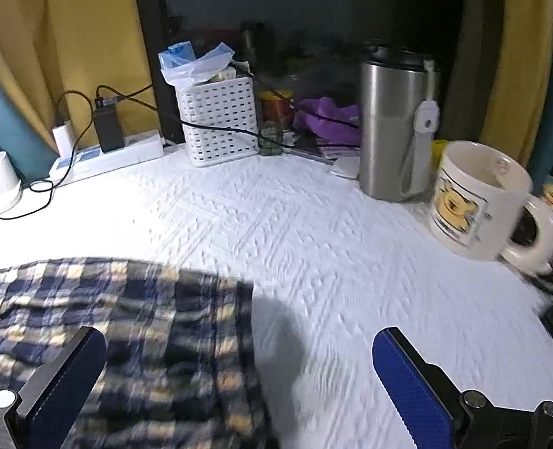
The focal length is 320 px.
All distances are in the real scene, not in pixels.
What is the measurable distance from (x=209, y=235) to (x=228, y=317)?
12.6cm

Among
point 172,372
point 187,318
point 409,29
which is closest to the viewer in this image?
point 172,372

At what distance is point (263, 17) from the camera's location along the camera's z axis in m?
0.44

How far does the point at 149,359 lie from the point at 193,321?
0.126 ft

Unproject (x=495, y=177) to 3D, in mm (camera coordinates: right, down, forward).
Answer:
(238, -53, 287)

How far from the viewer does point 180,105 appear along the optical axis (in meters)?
0.38

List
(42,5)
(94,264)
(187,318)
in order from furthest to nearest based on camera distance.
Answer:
(42,5) → (94,264) → (187,318)

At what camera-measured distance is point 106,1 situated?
31.3 cm

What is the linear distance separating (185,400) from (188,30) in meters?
0.49

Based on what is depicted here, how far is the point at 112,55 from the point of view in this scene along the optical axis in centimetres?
37.4

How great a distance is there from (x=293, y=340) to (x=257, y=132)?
0.978 ft

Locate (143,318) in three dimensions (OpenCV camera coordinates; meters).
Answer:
(-0.091, 0.064, 0.200)

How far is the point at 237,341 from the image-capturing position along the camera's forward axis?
0.609ft

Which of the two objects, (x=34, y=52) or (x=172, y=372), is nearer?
(x=172, y=372)

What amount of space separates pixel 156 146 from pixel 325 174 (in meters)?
0.25

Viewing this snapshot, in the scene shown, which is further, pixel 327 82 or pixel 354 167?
pixel 327 82

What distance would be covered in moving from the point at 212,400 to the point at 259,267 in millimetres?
130

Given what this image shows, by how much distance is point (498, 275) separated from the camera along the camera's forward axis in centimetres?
24.7

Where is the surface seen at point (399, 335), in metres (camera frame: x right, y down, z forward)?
(0.044, 0.038, 0.102)

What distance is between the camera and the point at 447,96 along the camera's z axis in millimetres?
557

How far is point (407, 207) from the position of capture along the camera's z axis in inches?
13.09

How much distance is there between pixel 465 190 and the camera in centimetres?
24.2
